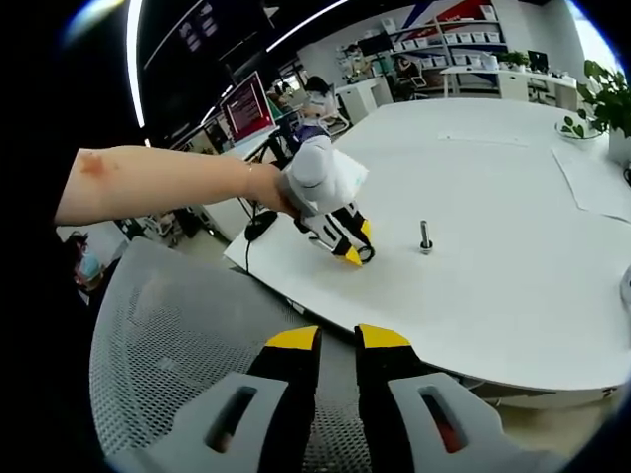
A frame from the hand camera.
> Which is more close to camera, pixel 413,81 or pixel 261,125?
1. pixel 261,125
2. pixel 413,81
1.
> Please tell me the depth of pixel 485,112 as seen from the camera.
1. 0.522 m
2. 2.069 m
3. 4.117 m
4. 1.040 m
1.
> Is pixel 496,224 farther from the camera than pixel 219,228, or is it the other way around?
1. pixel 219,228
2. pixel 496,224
1.
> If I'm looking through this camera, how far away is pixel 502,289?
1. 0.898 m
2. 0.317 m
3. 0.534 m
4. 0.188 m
4.
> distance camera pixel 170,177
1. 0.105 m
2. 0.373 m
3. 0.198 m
3.
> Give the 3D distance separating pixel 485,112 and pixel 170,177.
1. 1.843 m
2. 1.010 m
2.
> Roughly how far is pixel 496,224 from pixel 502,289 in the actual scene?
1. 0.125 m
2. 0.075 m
1.
